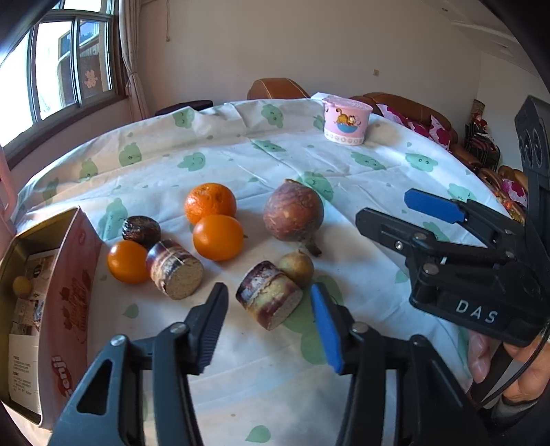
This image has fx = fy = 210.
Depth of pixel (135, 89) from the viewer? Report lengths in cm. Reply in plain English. The depth is 141.1 centimetres.
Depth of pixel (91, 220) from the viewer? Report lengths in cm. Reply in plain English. The depth is 19.2 centimetres.
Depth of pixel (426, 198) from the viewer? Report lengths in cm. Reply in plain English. The depth is 13.9 centimetres.
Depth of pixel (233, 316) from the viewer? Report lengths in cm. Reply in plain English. The depth is 12.8 centimetres.
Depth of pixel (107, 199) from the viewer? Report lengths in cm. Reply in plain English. The depth is 21.7 centimetres.
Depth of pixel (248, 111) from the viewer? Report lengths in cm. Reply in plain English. The depth is 36.6 centimetres.
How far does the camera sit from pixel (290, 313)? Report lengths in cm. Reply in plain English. 13.0 centimetres from the camera.
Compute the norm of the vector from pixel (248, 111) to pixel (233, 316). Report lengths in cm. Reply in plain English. approx 38.3 centimetres
